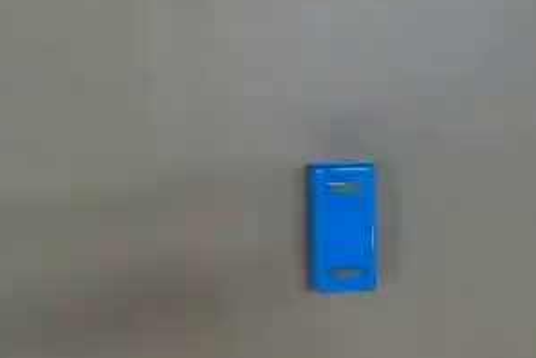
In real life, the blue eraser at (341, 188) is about 11.0 centimeters long.
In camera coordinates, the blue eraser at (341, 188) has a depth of 58.4 centimeters.
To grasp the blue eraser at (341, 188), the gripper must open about 5.7 centimeters.
